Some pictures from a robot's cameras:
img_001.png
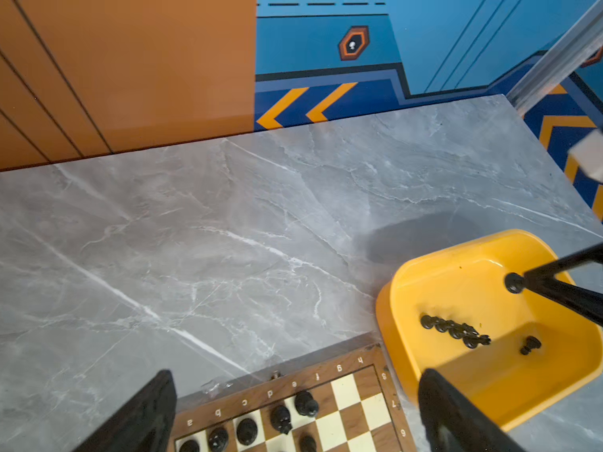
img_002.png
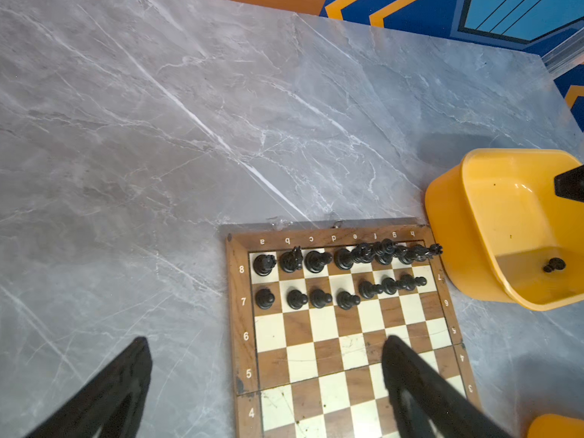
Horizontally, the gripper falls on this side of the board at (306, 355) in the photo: left
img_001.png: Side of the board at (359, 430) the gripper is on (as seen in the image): left
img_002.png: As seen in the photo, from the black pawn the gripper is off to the left.
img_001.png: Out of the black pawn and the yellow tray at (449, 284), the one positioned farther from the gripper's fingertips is the yellow tray.
